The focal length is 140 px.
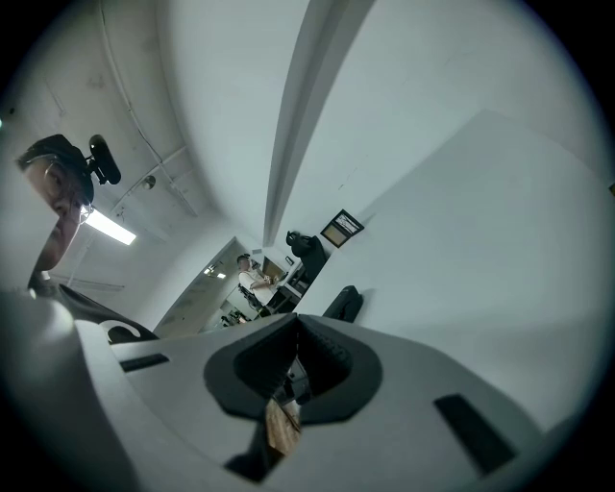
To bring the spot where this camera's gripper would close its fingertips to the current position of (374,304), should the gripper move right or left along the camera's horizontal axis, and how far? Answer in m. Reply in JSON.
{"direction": "right", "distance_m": 0.166}

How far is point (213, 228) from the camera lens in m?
2.798

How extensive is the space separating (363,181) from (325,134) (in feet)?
1.203

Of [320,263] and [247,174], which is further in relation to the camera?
[247,174]

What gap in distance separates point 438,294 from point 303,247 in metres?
0.990

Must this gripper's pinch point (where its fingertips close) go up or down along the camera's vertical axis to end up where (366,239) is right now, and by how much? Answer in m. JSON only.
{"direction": "up", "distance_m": 0.078}

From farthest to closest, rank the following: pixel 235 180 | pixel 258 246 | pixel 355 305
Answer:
1. pixel 258 246
2. pixel 235 180
3. pixel 355 305

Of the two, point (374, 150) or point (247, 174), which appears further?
point (247, 174)

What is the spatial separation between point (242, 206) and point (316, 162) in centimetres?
135.3

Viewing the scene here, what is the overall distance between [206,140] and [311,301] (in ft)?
5.942

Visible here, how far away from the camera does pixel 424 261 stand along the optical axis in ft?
0.826

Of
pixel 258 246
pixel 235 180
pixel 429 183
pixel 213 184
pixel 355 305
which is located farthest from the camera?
pixel 258 246

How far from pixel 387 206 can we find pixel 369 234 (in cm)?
18.0

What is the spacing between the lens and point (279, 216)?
1820 mm

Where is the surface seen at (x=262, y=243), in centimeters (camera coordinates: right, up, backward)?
(-81.8, 3.5, -267.2)

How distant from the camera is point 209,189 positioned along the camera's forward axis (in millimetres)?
2217

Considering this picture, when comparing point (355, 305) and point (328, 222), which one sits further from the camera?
point (328, 222)

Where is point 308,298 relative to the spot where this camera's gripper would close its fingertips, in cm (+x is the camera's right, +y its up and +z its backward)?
(2.1, -21.9, -61.6)

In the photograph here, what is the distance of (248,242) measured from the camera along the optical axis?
2944 millimetres

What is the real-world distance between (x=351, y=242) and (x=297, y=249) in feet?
1.874

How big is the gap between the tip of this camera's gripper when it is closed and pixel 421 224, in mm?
402

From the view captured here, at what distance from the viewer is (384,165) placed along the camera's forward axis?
0.676 meters

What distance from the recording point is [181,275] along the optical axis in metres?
2.348

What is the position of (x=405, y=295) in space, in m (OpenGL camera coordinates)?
(0.194, -0.098, -0.243)

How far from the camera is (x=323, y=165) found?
0.915 meters

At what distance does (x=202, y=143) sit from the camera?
1228mm

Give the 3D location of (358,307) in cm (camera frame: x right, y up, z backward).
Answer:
(13.1, -15.3, -33.4)
